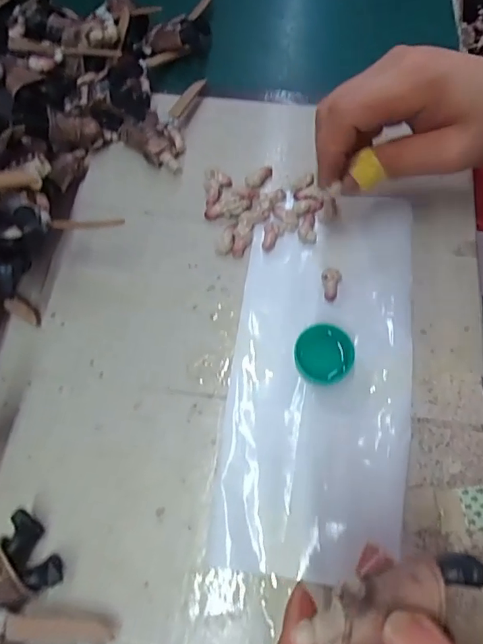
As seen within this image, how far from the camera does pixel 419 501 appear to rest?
0.784ft

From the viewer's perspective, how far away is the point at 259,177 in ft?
0.98

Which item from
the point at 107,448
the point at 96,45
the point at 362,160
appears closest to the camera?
the point at 362,160

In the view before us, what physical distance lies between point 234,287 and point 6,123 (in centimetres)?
15.2

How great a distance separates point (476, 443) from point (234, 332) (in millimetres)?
143

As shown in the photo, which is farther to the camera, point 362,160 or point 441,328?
point 441,328

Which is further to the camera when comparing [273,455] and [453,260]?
[453,260]

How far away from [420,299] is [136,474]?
18.5 centimetres

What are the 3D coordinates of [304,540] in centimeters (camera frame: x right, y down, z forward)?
(3.2, 10.5, 23.8)

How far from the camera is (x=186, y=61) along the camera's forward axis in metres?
0.33

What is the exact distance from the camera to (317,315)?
27.4 centimetres

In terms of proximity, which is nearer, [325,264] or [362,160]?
[362,160]

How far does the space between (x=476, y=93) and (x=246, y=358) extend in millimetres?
180

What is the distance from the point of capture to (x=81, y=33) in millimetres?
291

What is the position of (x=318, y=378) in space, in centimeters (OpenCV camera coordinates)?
(4.2, 2.9, 25.3)

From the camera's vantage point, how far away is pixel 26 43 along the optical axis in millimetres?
320

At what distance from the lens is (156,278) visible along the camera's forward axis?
0.29m

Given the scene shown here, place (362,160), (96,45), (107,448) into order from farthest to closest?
1. (96,45)
2. (107,448)
3. (362,160)

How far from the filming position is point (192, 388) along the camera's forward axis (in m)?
0.27

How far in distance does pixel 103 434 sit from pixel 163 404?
34 millimetres

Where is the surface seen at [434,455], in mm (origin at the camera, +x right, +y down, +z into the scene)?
(101, 68, 245)

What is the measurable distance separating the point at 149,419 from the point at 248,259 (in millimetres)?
108

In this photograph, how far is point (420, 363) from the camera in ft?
0.85
